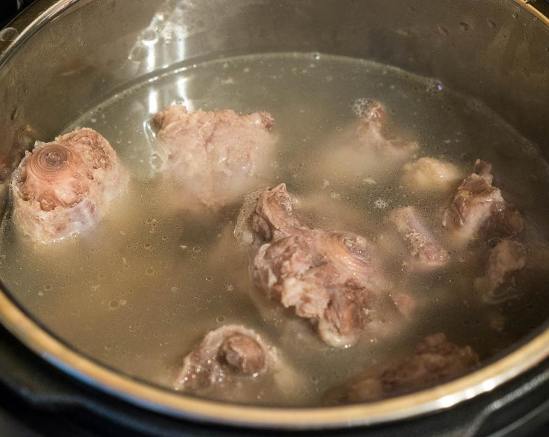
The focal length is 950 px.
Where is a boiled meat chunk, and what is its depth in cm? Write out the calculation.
Position in the image: (316, 269)
Edge pixels: (252, 210), (371, 321)
Apparent size = sqrt((371 - 252)^2 + (321 - 210)^2) = 163 px
Actual size: about 6.2 cm
Distance = focal length * actual size / apparent size = 950 * 6.2 / 163 = 36.1 cm
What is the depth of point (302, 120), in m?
0.45
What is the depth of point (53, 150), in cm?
38.9
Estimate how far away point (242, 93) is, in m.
0.47
